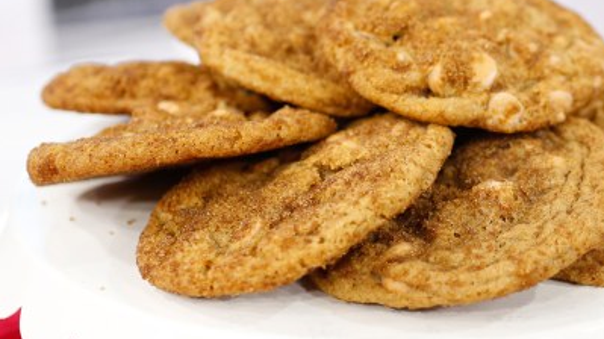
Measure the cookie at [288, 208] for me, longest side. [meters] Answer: 0.106
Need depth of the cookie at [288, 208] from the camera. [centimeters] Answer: 54.3
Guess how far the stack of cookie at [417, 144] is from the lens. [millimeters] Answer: 545
